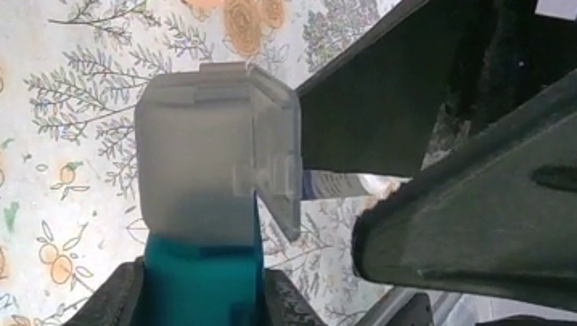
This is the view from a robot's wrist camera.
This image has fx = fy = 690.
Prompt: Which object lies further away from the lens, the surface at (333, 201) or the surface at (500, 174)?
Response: The surface at (333, 201).

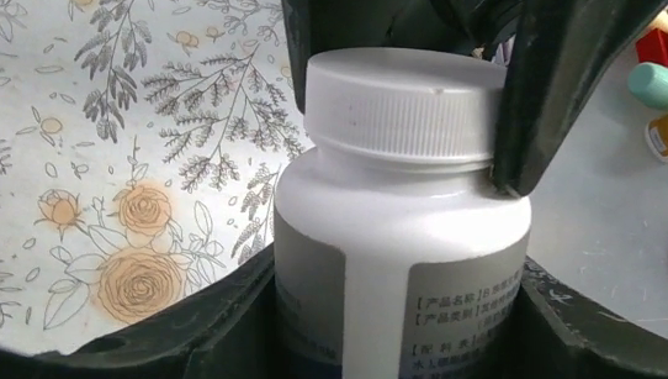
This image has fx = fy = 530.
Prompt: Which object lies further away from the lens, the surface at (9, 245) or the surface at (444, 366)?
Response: The surface at (9, 245).

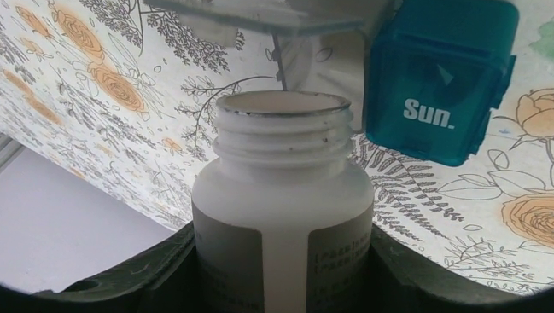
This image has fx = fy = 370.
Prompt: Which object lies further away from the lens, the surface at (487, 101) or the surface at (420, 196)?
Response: The surface at (420, 196).

